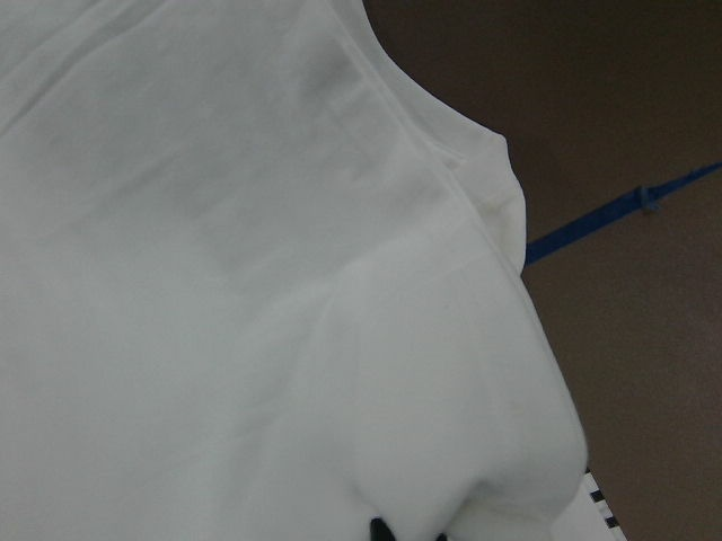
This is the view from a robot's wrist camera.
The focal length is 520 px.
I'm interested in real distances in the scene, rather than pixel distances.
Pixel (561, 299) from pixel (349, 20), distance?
178mm
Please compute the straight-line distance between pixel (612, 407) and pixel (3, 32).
384mm
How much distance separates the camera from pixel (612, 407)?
282mm
